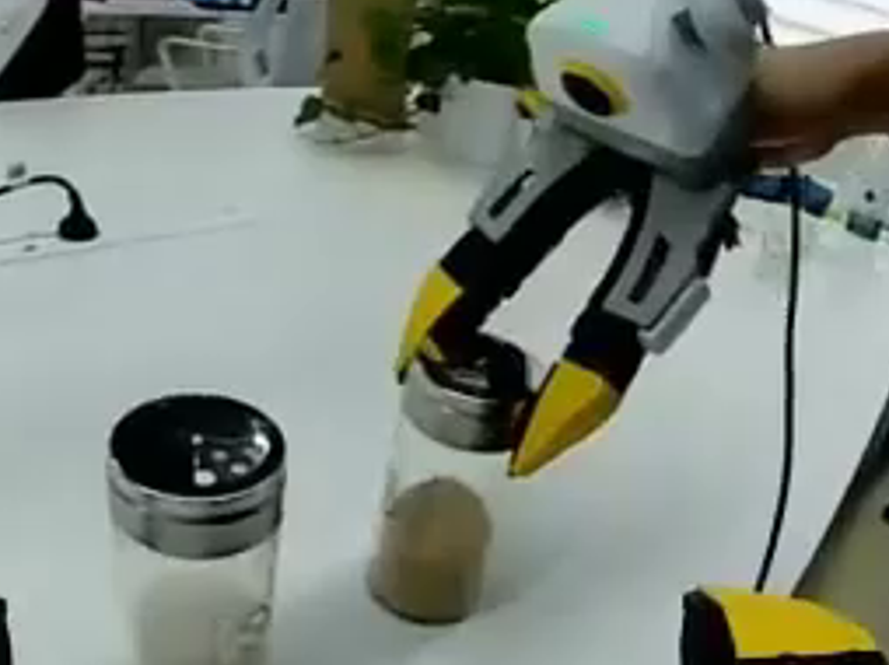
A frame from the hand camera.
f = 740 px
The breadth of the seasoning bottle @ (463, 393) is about 47 millimetres.
